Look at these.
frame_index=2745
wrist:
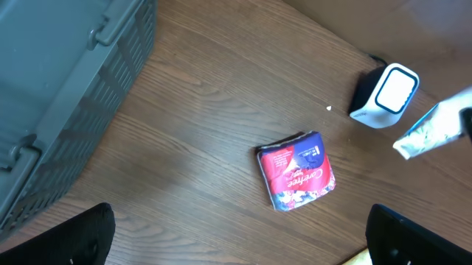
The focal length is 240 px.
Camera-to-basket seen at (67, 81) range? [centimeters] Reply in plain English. From the viewpoint of this photo, the basket seen at (67, 81) is 22.8 cm away.
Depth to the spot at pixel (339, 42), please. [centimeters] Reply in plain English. The camera is separated from the spot at pixel (339, 42) by 56.8 cm.
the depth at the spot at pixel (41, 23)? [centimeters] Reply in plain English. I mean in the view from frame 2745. Relative to the camera, the spot at pixel (41, 23) sits at a depth of 29.9 cm.
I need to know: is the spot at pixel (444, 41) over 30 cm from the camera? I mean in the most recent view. yep
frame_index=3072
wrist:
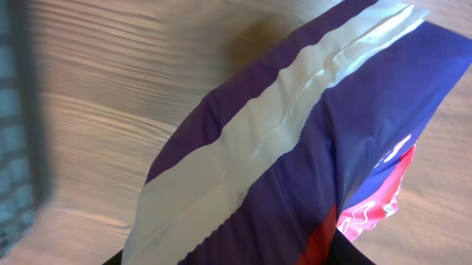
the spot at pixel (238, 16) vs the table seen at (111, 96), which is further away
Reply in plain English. Given the spot at pixel (238, 16) and the table seen at (111, 96), the farther one from the lens is the table seen at (111, 96).
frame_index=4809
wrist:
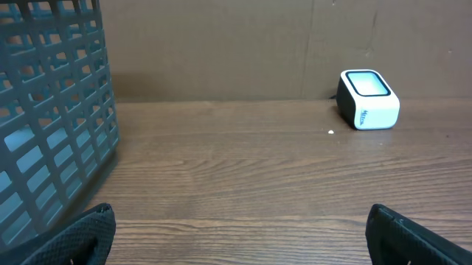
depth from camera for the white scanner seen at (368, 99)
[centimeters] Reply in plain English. Measured from the camera, the white scanner seen at (368, 99) is 46.1 cm away.
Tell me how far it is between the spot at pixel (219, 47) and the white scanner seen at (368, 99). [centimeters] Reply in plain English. Between the spot at pixel (219, 47) and the white scanner seen at (368, 99), the distance is 34.3 cm.
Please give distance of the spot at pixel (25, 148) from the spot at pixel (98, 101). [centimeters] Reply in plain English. The spot at pixel (98, 101) lies at a distance from the spot at pixel (25, 148) of about 13.1 cm.
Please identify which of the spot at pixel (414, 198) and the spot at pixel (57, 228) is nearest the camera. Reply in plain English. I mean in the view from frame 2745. Of the spot at pixel (414, 198) and the spot at pixel (57, 228), the one in front from the camera's view is the spot at pixel (57, 228).
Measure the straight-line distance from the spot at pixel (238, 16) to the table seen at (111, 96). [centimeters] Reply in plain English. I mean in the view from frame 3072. A string stretched from the spot at pixel (238, 16) to the table seen at (111, 96) would measure 15.3 cm.
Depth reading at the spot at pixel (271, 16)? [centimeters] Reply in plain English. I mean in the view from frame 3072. The distance between the lens and the spot at pixel (271, 16) is 19.7 cm.
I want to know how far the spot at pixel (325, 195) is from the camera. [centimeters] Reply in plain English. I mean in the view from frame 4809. From where the picture was taken, the spot at pixel (325, 195) is about 33.6 cm away.
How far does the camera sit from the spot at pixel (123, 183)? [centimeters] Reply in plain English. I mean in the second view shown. The z-distance from the camera to the spot at pixel (123, 183) is 29.5 cm.
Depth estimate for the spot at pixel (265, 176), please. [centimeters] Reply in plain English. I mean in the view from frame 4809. The camera is separated from the spot at pixel (265, 176) by 37.1 cm.
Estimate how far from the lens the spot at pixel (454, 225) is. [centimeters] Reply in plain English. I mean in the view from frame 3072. The picture puts the spot at pixel (454, 225) at a depth of 24.7 cm.
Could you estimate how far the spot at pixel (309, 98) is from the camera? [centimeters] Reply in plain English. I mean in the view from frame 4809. The spot at pixel (309, 98) lies at roughly 62.8 cm from the camera.
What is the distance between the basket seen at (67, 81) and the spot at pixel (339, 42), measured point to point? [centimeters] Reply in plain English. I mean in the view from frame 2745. Measured point to point, the basket seen at (67, 81) and the spot at pixel (339, 42) are 55.6 cm apart.
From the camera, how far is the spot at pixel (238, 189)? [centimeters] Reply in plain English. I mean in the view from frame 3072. The spot at pixel (238, 189) appears at a camera distance of 7.9 cm.
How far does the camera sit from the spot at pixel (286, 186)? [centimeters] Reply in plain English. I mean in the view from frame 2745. The distance from the camera to the spot at pixel (286, 186) is 44.4 cm.
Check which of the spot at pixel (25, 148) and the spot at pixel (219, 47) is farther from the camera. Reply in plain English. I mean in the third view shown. For the spot at pixel (25, 148) versus the spot at pixel (219, 47), the deeper object is the spot at pixel (219, 47).
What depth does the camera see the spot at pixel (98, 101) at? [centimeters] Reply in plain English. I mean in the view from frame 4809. The spot at pixel (98, 101) has a depth from the camera of 32.8 cm.
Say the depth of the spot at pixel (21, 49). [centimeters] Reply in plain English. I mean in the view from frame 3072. The spot at pixel (21, 49) lies at roughly 22.4 cm from the camera.
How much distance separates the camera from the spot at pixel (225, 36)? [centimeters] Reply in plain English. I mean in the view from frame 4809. From where the picture was taken, the spot at pixel (225, 36) is about 55.5 cm away.
